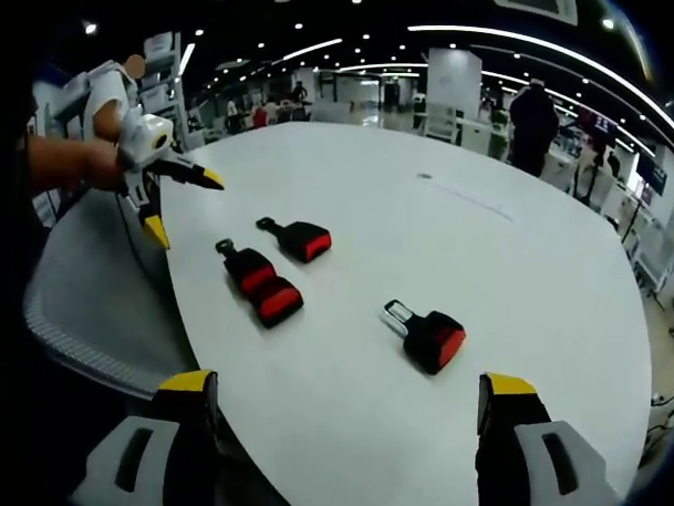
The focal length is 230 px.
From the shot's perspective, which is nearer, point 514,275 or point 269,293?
point 269,293

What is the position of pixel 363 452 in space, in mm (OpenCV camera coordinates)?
(22, 165, 142)

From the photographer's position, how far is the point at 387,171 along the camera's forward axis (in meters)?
0.624

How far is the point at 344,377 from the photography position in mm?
201

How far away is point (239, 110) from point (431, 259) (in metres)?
5.842

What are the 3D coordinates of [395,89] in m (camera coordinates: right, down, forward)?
(1.284, -3.662, 4.174)

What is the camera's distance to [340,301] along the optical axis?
274mm

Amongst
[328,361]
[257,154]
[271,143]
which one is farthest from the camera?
[271,143]

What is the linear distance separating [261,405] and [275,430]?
0.090ft

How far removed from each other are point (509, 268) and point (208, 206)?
0.647m

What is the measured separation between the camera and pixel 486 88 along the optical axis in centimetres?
298.0

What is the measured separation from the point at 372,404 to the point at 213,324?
20.2 centimetres

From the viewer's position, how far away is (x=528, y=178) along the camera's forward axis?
2.274 feet

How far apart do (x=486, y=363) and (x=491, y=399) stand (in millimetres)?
166

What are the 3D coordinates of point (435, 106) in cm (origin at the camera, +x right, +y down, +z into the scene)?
(170.9, -258.5, 327.3)

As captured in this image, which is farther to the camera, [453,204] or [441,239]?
[453,204]

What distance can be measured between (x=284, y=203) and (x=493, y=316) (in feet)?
1.417

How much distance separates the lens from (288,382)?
0.197 m

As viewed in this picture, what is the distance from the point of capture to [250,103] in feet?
14.668

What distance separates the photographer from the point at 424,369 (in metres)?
0.201

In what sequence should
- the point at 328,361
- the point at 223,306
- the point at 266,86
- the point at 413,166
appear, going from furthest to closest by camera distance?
the point at 266,86, the point at 413,166, the point at 223,306, the point at 328,361

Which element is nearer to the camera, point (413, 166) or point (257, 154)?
point (413, 166)

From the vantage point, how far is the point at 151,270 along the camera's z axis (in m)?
0.336
